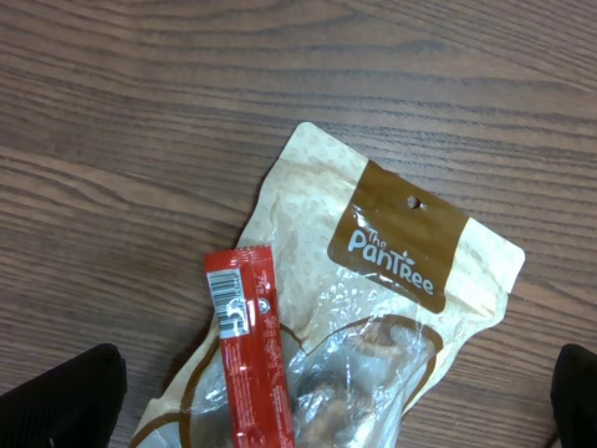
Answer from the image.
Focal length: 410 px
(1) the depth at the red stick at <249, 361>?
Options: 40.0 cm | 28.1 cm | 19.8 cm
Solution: 19.8 cm
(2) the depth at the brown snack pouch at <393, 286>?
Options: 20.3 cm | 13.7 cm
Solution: 20.3 cm
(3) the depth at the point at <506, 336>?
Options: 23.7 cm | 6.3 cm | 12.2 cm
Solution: 23.7 cm
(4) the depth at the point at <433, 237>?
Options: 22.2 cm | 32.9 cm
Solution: 22.2 cm
